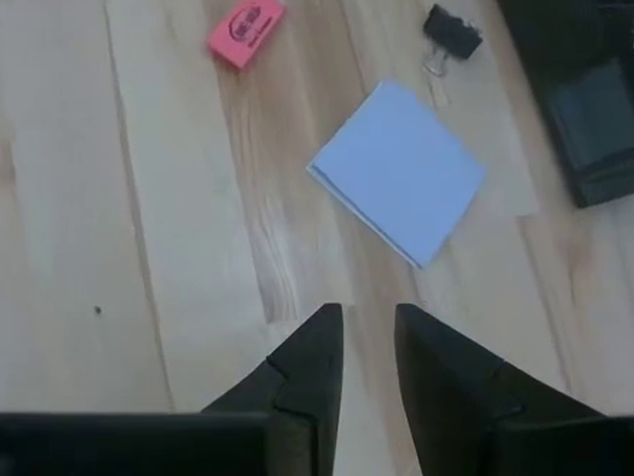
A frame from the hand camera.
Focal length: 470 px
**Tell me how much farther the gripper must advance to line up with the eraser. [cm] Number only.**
14.5

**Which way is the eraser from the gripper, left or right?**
left

